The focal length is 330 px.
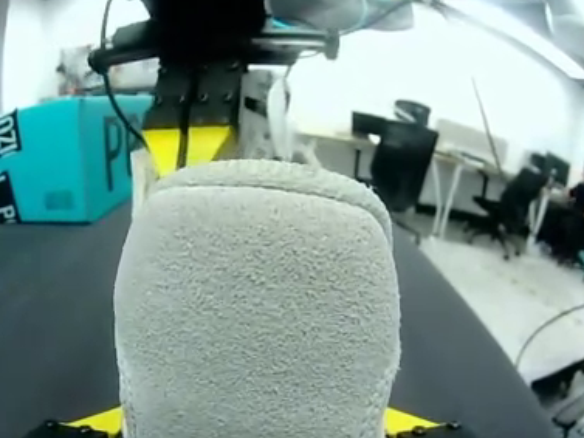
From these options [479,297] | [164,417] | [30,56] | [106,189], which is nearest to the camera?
[164,417]

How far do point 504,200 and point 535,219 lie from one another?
0.85m

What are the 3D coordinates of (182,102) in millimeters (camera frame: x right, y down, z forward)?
(-53, -60, 151)

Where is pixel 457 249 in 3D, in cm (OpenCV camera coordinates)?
(148.2, 21.3, 265.6)

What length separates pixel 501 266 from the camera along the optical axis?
97.44 inches

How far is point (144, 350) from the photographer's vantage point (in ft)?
0.18

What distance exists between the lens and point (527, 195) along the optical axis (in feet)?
8.20

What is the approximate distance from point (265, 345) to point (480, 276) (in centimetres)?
266.4

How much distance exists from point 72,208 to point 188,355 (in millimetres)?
379

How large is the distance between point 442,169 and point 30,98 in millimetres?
4342

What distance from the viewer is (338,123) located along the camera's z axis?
123.17 inches

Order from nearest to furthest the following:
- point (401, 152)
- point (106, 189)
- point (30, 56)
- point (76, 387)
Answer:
point (76, 387)
point (106, 189)
point (401, 152)
point (30, 56)

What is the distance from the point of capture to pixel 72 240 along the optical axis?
0.984 feet

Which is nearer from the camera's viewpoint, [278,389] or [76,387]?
[278,389]

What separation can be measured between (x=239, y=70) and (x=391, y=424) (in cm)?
17.2

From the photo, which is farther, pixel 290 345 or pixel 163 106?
pixel 163 106

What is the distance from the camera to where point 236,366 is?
56mm

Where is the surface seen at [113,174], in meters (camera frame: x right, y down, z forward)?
(-0.238, -0.071, 0.399)

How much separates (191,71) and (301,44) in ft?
0.20

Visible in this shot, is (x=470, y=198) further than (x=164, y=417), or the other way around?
(x=470, y=198)

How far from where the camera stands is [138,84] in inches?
99.70

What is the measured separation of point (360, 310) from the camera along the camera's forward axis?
60 millimetres

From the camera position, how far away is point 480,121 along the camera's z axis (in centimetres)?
321.0
